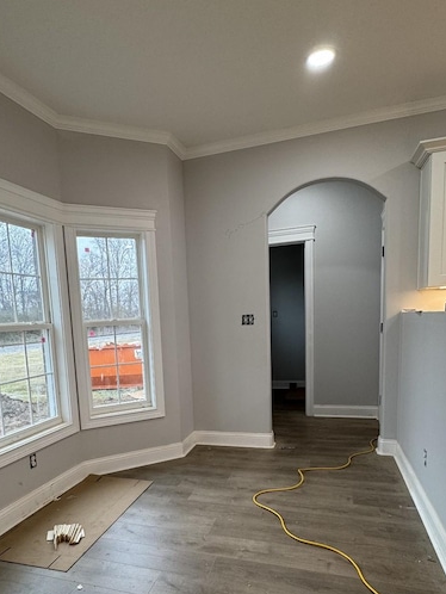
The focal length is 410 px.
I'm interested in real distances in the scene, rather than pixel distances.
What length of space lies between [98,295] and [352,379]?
3.33 meters

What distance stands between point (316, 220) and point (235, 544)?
4.09m

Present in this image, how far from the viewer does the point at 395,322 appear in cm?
367

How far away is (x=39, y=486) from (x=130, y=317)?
5.27 feet

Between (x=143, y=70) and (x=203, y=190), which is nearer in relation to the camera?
(x=143, y=70)

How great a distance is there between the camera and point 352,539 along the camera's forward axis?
225 centimetres

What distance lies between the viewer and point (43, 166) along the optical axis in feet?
10.2

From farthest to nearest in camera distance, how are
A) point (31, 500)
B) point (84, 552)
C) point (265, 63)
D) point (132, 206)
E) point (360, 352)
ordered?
1. point (360, 352)
2. point (132, 206)
3. point (265, 63)
4. point (31, 500)
5. point (84, 552)

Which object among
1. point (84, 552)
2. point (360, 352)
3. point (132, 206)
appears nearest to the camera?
point (84, 552)

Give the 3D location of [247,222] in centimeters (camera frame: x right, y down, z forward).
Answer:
(20, -64, 408)

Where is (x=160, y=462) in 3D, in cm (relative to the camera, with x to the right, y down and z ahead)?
(-59, 155, 354)

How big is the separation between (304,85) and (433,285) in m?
1.71

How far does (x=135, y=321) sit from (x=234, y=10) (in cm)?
219

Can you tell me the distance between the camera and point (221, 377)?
4.06 meters

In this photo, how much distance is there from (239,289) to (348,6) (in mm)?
2143

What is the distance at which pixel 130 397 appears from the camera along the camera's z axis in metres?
3.57

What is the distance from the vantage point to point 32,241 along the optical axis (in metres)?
3.04

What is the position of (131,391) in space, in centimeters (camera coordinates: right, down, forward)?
(-85, 89, 358)

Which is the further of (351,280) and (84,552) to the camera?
(351,280)

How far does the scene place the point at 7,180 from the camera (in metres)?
2.71

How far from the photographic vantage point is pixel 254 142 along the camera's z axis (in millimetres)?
4081

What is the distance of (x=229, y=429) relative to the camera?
4.01 m

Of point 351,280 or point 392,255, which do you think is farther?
point 351,280
